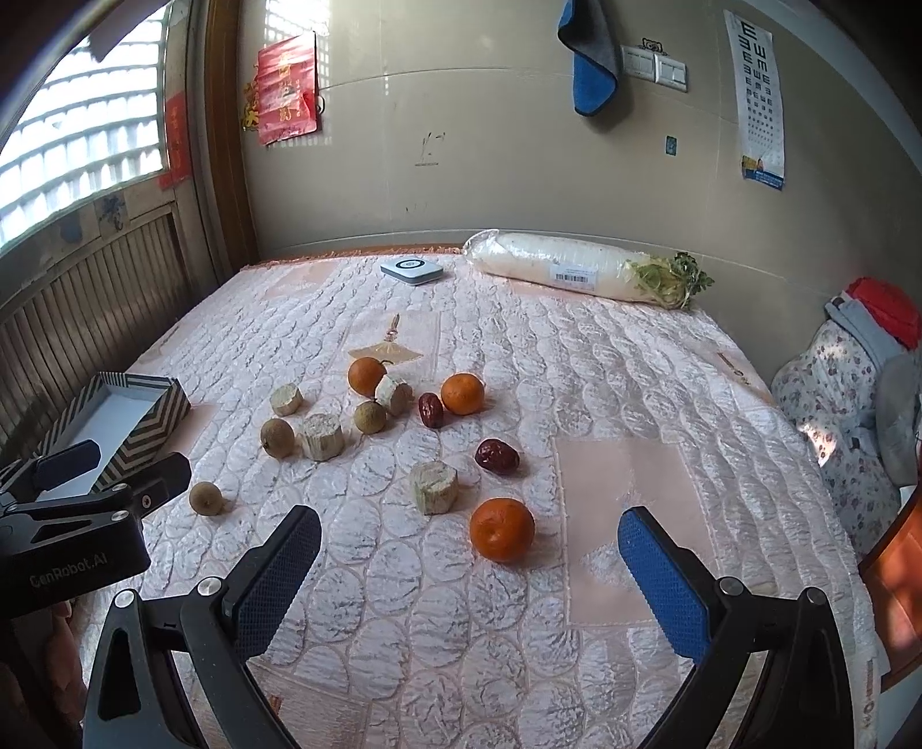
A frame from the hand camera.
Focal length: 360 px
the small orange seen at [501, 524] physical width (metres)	0.033
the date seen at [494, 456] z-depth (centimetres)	22.2
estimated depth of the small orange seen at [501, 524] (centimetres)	16.8
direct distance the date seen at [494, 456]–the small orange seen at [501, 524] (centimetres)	6.0
